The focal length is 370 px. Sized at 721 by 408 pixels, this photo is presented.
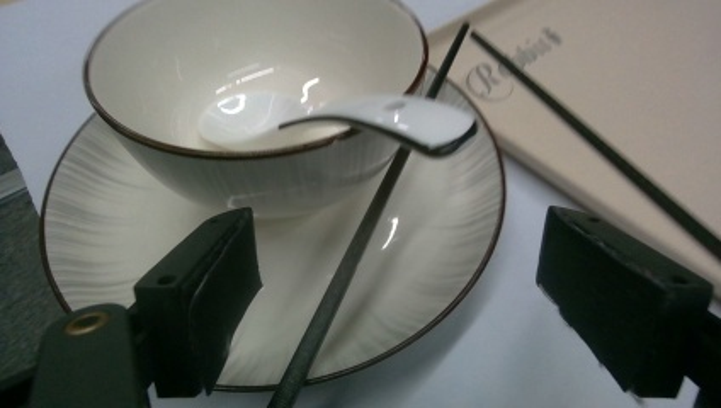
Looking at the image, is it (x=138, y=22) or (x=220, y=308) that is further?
(x=138, y=22)

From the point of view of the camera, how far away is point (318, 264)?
155mm

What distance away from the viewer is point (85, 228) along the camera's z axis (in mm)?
145

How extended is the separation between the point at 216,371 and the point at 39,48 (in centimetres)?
28.3

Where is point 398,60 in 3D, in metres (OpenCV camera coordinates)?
(0.015, -0.056, 0.142)

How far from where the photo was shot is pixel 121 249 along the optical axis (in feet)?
0.490

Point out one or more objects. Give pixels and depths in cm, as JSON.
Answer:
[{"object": "spoon", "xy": [391, 119], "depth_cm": 8.9}, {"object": "plate", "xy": [442, 255], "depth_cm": 14.7}, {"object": "chopstick", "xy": [357, 247], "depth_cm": 15.4}, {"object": "tray", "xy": [647, 102], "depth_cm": 22.7}, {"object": "bowl", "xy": [170, 160], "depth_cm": 10.1}]

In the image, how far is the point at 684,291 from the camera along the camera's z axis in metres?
0.060

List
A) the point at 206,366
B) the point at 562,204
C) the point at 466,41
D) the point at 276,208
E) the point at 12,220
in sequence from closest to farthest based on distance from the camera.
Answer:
the point at 206,366 → the point at 276,208 → the point at 562,204 → the point at 466,41 → the point at 12,220

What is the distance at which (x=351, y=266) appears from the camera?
0.149 meters

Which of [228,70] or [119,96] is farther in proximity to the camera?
[228,70]

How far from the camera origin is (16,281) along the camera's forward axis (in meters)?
0.760

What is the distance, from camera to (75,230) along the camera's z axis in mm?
142

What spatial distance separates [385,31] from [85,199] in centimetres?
14.2

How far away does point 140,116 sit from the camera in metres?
0.133

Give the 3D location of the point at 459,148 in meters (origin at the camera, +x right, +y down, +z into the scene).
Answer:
(0.022, -0.012, 0.081)

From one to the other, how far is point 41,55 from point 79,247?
0.180 metres

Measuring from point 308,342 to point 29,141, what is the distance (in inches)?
7.68
